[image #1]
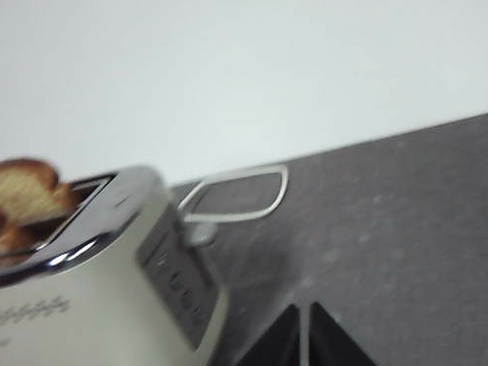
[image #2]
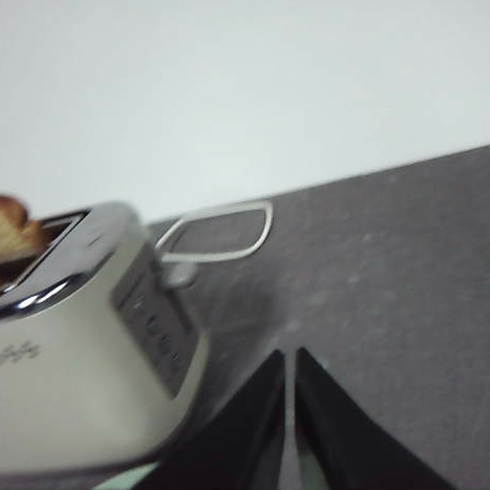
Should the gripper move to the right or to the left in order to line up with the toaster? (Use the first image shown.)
Left.
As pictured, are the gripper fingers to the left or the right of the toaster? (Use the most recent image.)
Right.
